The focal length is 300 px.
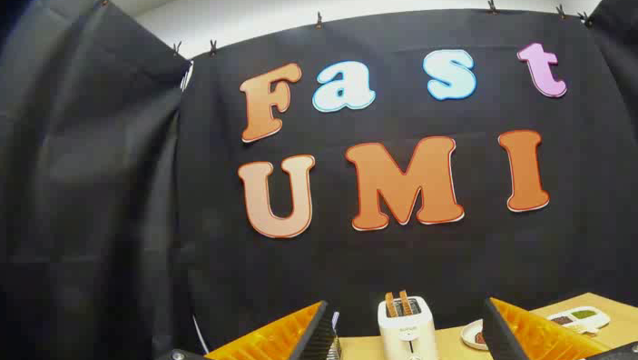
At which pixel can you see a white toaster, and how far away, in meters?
[407, 334], 0.473 meters

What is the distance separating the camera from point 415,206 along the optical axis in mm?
821

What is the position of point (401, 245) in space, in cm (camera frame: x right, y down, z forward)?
(22.8, 21.6, 80.3)

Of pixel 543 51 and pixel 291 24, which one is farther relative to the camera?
pixel 291 24

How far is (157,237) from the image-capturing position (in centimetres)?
90.3

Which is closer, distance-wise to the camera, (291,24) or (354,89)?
(354,89)

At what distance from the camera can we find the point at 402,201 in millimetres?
832

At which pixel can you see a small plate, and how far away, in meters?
(471,335), 0.548 meters

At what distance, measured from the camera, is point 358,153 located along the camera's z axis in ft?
2.968

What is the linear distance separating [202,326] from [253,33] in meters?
1.481

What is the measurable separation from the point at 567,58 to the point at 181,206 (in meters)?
1.700

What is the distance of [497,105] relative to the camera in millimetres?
844

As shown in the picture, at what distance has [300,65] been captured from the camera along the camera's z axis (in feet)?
3.558

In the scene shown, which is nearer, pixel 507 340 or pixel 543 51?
pixel 507 340

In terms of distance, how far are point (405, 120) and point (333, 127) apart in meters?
0.234

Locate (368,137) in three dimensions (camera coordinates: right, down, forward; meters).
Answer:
(0.151, -0.152, 0.919)

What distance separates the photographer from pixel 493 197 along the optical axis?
2.522ft

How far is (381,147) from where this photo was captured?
2.927ft

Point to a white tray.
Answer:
(581, 319)

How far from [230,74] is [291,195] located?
2.223 feet
